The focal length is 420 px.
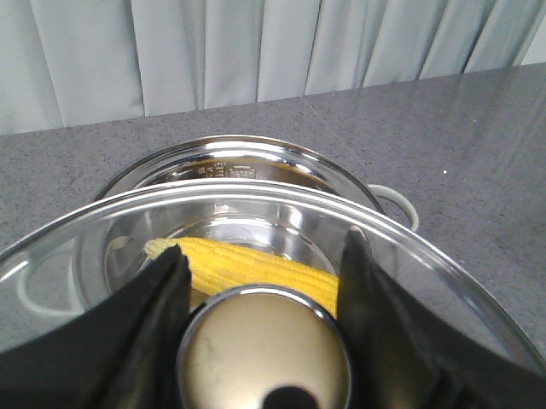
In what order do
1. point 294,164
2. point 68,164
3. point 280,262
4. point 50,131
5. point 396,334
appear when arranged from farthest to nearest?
point 50,131, point 68,164, point 294,164, point 280,262, point 396,334

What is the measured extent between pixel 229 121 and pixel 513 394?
0.631 metres

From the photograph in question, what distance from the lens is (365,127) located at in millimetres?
696

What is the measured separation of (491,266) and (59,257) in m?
0.466

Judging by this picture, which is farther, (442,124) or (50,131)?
(442,124)

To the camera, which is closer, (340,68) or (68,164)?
(68,164)

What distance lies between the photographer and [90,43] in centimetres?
55.0

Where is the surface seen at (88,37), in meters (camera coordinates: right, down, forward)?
(-0.240, -0.191, 0.545)

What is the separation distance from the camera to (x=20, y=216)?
1.569 ft

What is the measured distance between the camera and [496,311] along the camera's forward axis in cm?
17.6

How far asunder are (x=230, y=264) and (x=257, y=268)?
2.2cm

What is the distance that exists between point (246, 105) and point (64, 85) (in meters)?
0.277

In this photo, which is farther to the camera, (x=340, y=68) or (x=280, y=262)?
(x=340, y=68)

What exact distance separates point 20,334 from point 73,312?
0.284ft

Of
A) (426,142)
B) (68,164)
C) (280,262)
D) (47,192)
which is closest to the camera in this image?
(280,262)

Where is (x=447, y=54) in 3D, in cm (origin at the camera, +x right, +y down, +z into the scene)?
(34.7, -26.3, 84.2)

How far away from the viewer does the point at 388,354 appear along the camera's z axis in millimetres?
89

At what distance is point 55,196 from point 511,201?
594 mm

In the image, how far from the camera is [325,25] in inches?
26.86

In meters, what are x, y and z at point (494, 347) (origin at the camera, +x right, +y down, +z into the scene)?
(0.089, 0.065, 0.170)

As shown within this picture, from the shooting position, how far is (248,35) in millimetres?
651

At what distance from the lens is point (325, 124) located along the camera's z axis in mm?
688

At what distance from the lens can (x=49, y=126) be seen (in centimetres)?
60.6
